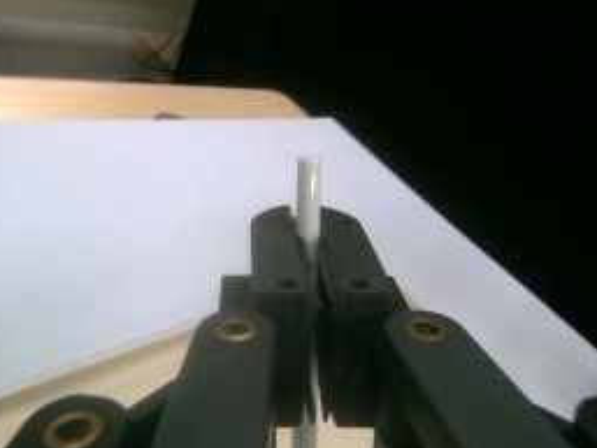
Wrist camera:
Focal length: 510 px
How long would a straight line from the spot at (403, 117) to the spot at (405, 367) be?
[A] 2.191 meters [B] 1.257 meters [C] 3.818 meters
B
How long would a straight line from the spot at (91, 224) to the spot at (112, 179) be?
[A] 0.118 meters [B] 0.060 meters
B
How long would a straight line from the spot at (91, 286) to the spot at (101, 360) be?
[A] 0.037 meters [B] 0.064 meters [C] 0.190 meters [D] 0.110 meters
B
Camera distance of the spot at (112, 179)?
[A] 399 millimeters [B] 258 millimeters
A
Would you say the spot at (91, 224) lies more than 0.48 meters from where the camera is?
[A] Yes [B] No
B
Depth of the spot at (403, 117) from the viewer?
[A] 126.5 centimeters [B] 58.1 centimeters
A
